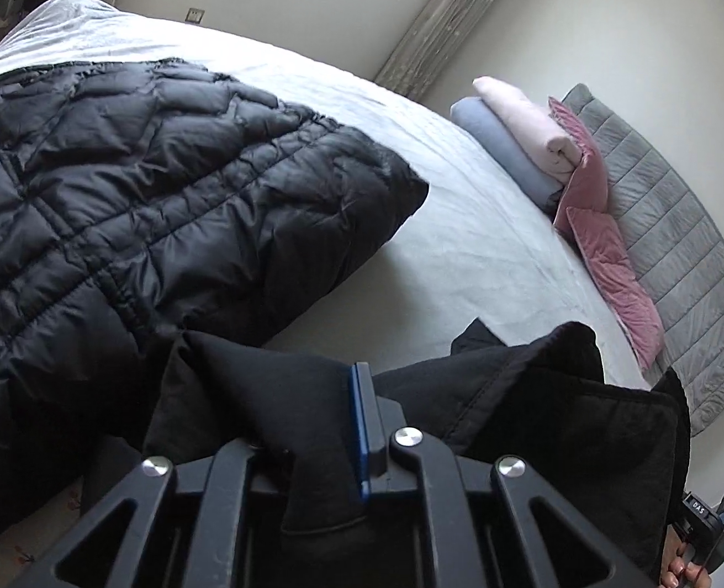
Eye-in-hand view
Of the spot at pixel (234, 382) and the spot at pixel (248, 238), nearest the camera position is the spot at pixel (234, 382).
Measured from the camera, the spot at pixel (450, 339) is 25.1 cm away.
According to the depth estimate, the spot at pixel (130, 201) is 10.6 cm from the camera.
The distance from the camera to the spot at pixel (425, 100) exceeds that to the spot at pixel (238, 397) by 194.1 cm.
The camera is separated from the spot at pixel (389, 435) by 8.6 cm.
